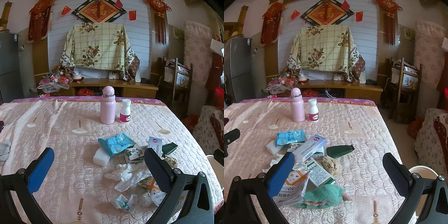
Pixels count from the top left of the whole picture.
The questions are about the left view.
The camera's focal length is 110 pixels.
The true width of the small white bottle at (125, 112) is 5 cm.
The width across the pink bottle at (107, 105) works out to 7 cm.
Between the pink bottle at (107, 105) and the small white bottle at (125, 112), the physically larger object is the pink bottle.
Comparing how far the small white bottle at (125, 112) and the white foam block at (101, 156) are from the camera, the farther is the small white bottle.
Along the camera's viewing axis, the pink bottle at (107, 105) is 43 cm out.
